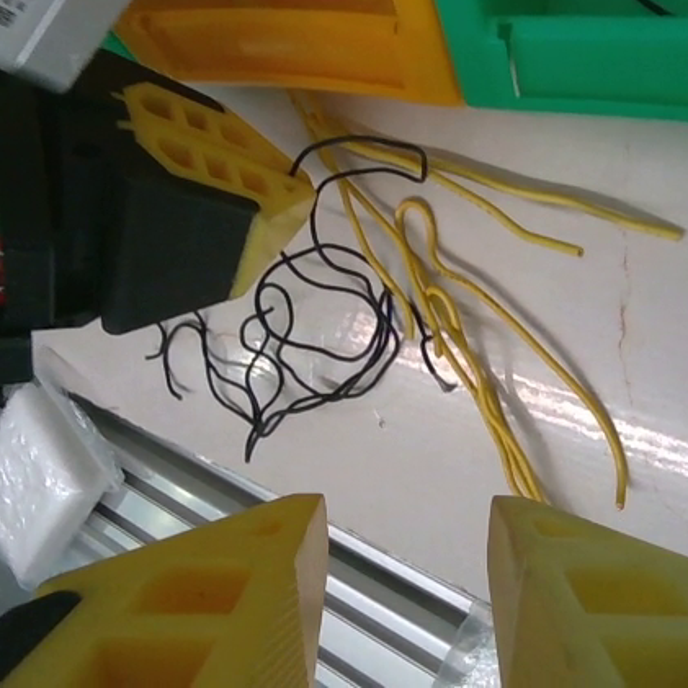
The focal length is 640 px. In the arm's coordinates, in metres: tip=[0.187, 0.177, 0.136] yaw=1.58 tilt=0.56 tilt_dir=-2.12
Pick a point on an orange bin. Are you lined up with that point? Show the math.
Orange bin: pixel (200, 22)
Spot straight below the gripper: (593, 338)
Error right in the picture ~ -0.113 m
Error up in the picture ~ 0.097 m
Picture right, in the arm's axes = (cos(yaw), sin(yaw)) = (cos(1.58), sin(1.58)) = (-0.009, 1.000)
Picture up, in the arm's axes = (-sin(yaw), cos(yaw)) = (-1.000, -0.009)
Move = error right * picture right + error up * picture up = -0.113 * (-0.009, 1.000) + 0.097 * (-1.000, -0.009) = (-0.096, -0.114) m
Target = tip + move = (0.187, 0.177) + (-0.096, -0.114) = (0.091, 0.063) m
Length of the move = sqrt((-0.096)**2 + (-0.114)**2) = 0.149 m
Lined up (within 0.02 m)? 0.149 >= 0.02, so no
